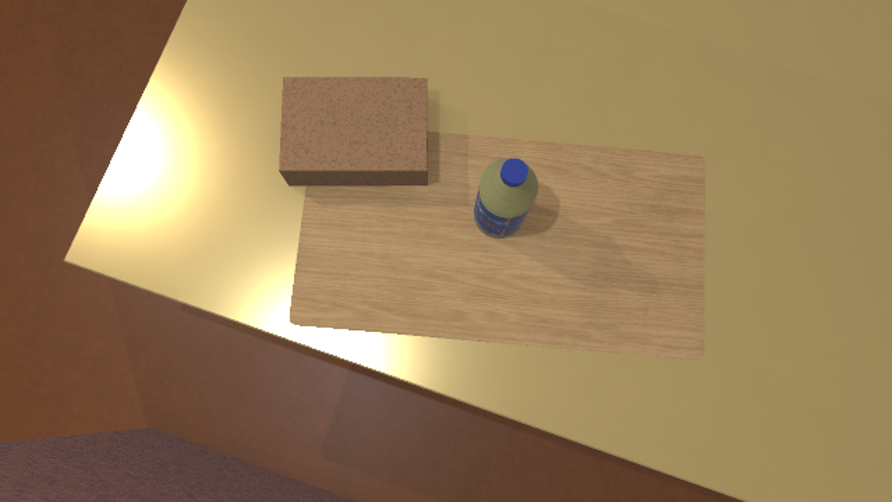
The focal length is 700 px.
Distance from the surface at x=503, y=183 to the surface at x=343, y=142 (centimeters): 23.6
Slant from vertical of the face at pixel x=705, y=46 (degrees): 90
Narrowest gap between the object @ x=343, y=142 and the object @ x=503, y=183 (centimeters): 7.1
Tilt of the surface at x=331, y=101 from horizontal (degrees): 0
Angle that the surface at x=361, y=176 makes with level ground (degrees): 88
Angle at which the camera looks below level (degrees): 78
